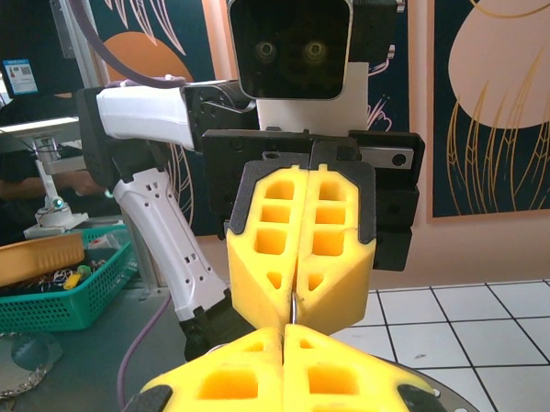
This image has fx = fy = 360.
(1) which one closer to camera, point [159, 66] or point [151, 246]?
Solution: point [151, 246]
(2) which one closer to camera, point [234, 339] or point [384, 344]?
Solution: point [234, 339]
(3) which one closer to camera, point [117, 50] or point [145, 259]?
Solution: point [117, 50]
